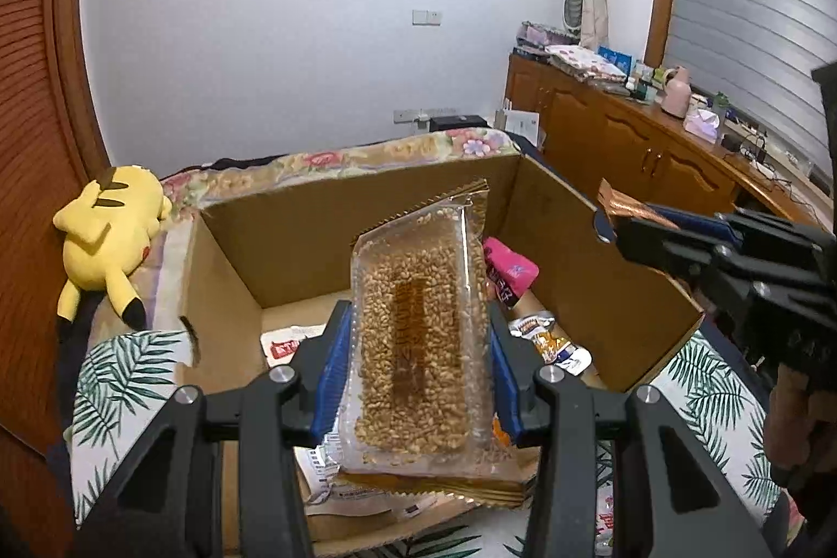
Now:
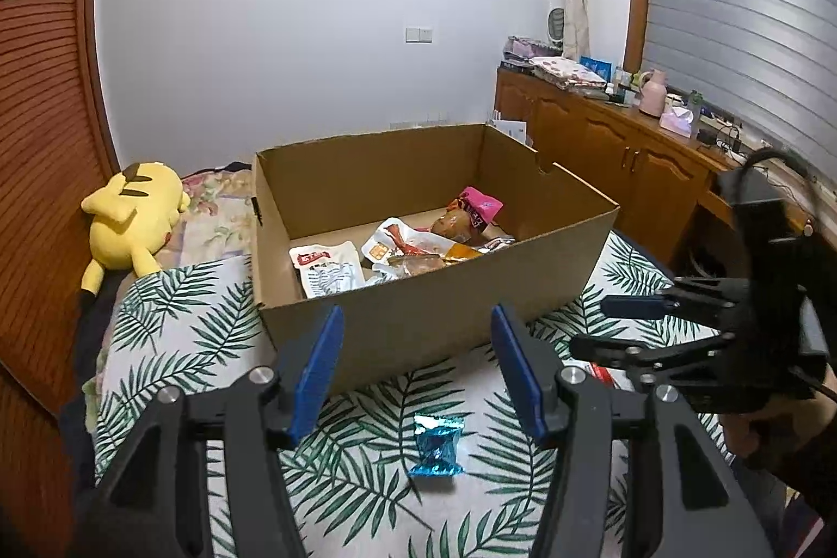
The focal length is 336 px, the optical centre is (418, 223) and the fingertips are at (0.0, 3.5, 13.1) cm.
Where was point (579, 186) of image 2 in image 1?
[663, 284]
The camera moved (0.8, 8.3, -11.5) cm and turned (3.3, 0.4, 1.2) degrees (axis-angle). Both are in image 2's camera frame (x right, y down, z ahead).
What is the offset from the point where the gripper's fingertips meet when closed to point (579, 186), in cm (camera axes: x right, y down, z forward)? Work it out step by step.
Match in image 1: (663, 284)
Lens distortion: too large to triangulate
Depth ≈ 31.6 cm
Right of the camera ≈ 16.5 cm
Down from the camera ≈ -3.7 cm
Offset = (right, down, depth) - fingertips = (16.5, -3.7, 31.6) - (0.0, 3.5, 13.1) = (16.5, -7.2, 18.5) cm
Between the fingers? no
